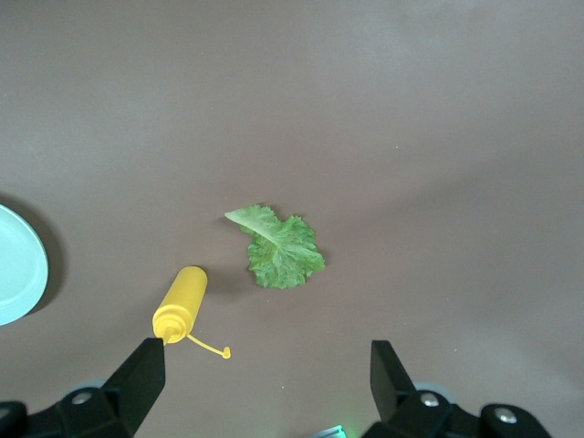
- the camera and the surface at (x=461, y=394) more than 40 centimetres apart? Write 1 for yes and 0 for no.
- 1
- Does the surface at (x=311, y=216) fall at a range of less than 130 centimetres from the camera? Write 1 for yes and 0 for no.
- 1
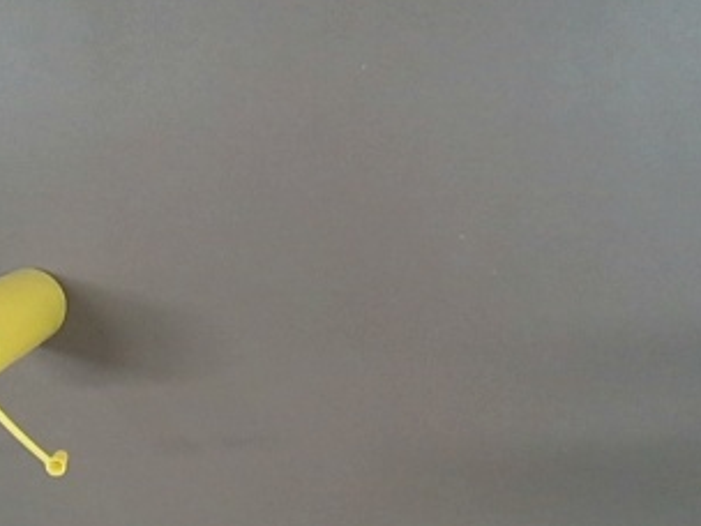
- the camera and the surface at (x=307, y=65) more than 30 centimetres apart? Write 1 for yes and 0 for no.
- 1
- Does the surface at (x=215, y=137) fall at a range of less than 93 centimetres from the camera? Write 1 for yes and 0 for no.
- 1
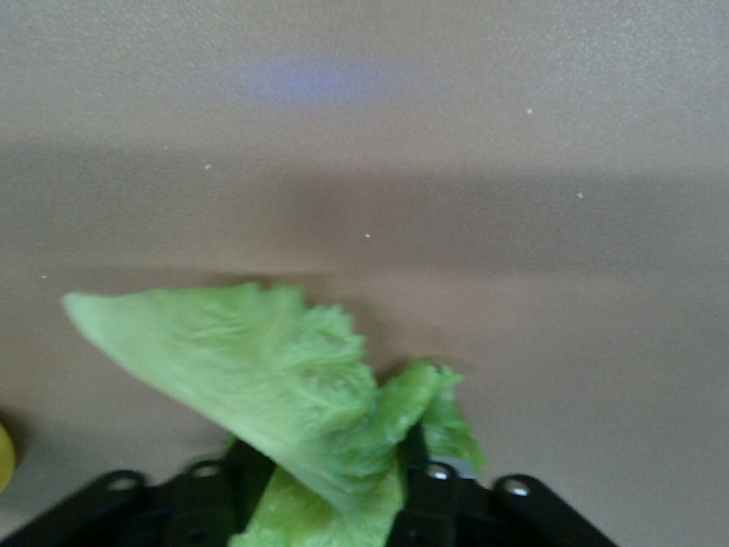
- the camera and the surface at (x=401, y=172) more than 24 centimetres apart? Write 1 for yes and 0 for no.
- 0
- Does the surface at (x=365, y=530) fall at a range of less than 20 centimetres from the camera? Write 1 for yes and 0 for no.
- 1
